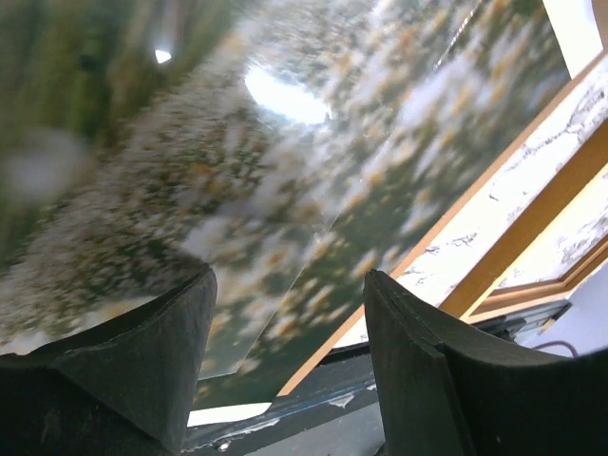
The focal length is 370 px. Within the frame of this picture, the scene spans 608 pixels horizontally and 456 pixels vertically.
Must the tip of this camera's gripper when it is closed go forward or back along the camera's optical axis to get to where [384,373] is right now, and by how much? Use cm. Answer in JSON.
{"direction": "back", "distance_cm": 3.4}

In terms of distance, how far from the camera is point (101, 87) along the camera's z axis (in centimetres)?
8.7

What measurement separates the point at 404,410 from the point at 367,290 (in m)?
0.056

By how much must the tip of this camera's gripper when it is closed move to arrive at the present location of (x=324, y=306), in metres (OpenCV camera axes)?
(0.017, 0.024, 0.067)

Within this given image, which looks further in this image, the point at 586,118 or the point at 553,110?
the point at 586,118

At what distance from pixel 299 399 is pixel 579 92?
0.964 feet

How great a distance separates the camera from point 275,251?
0.525 ft

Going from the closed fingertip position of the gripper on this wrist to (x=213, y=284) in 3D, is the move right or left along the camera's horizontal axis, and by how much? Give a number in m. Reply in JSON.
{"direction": "left", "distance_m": 0.030}

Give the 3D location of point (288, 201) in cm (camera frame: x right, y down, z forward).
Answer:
(-0.7, -1.2, 14.4)

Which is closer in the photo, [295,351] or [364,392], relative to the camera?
[295,351]

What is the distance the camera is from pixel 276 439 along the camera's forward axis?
14.05 inches

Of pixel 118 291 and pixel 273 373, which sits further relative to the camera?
pixel 273 373

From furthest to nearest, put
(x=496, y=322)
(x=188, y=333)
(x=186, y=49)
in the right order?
(x=496, y=322) > (x=188, y=333) > (x=186, y=49)

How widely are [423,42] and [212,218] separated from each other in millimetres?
94

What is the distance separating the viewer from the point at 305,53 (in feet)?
0.349

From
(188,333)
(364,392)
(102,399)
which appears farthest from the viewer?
(364,392)

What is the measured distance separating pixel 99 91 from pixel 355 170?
0.308 ft

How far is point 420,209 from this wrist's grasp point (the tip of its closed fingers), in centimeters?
8.7

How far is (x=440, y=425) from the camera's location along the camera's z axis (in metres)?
0.069

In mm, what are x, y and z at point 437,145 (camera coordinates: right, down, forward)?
(59, -39, 166)

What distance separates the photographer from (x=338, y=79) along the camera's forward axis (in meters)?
0.117

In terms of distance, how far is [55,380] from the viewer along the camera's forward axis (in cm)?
5.4

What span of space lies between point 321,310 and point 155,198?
131mm

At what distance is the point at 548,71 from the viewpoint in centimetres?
17.1

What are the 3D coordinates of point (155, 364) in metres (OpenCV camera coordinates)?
(-0.037, 0.032, 0.089)

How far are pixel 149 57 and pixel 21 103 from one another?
0.030 meters

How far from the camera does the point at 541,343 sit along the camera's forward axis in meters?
0.767
